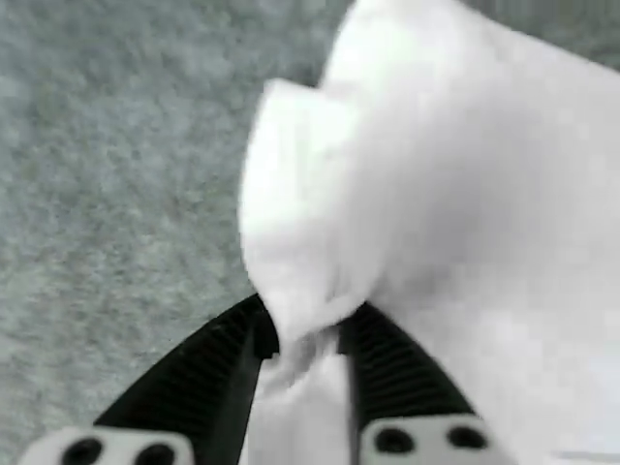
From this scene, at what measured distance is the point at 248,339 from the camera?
0.354ft

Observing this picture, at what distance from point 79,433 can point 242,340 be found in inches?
1.63

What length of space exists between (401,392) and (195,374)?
0.141 feet

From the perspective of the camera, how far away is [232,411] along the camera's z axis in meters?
0.091

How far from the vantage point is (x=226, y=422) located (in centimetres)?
8.7

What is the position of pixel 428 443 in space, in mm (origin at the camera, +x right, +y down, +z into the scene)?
(21, 36, 73)

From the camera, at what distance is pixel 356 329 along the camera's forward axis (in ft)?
0.362

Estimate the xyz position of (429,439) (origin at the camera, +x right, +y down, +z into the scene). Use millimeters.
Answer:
(22, 35, 74)

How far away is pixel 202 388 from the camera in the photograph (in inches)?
3.56

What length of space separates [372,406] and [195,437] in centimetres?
3.3

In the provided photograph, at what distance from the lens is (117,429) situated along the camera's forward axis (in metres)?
0.079

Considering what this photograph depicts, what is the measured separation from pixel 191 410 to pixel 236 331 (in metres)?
0.027

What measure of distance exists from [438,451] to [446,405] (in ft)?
0.046

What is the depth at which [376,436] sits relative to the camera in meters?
0.074

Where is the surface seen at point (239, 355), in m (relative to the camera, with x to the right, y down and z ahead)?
(-0.014, 0.029, 0.102)

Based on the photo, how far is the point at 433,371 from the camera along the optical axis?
0.094 m

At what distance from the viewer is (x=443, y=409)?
84 mm

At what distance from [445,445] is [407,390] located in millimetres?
16
